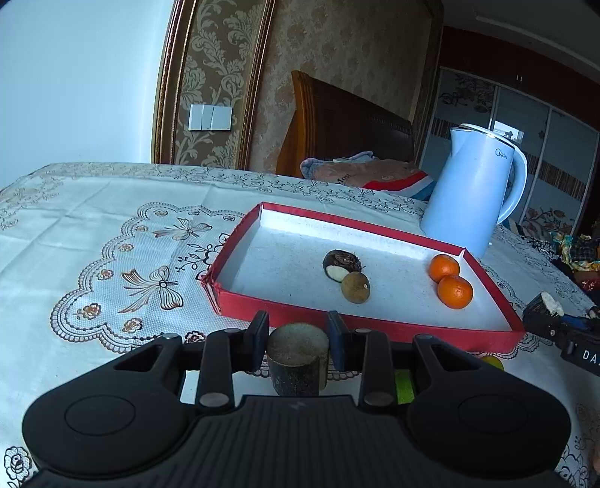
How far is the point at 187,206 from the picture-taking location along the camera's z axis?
40.2 cm

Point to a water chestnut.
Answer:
(340,265)

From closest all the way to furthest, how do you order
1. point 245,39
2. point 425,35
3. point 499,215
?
point 499,215
point 245,39
point 425,35

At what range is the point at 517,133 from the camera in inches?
96.23

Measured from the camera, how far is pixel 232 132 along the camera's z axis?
3.191ft

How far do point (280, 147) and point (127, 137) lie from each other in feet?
2.400

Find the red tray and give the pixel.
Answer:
(375, 327)

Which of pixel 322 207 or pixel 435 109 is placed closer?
pixel 322 207

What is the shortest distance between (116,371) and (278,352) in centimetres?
7.7

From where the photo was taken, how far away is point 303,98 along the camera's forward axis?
111.8cm

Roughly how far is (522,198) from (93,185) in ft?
12.695

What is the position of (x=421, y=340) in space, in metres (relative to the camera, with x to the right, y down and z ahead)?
(0.045, 0.033, 0.091)

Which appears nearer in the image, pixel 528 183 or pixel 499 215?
pixel 499 215

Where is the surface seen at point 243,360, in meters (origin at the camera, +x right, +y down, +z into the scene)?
(-0.021, 0.042, 0.101)

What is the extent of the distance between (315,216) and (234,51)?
2.686 ft

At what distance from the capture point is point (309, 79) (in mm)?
1140

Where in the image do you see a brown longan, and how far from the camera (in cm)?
(355, 286), 26.1 cm

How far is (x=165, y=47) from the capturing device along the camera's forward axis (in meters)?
0.605

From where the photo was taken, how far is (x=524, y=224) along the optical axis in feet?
8.633

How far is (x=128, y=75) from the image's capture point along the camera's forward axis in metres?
0.605
